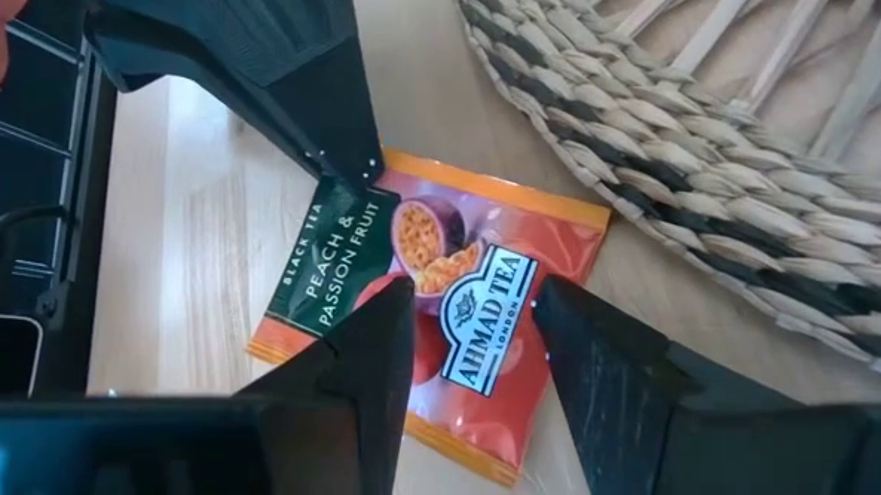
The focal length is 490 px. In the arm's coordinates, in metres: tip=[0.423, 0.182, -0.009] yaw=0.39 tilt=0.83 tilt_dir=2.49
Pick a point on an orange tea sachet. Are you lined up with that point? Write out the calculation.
Orange tea sachet: at (440, 317)
Where the gripper would land if lowered straight down: (497, 313)
Gap right in the picture ≈ -0.015 m
Gap up in the picture ≈ 0.000 m
Picture right, in the arm's axes = (cos(yaw), sin(yaw)) = (cos(0.39), sin(0.39)) = (0.925, 0.380)
Picture up, in the arm's axes = (-sin(yaw), cos(yaw)) = (-0.380, 0.925)
Move = gap right · picture right + gap up · picture up = -0.015 · (0.925, 0.380) + 0.000 · (-0.380, 0.925) = (-0.014, -0.006) m
Goal = tip + move = (0.423, 0.182) + (-0.014, -0.006) = (0.409, 0.176) m
Distance to move = √((-0.014)² + (-0.006)²) = 0.015 m
Lined up (within 0.02 m)? 0.015 < 0.02, so yes
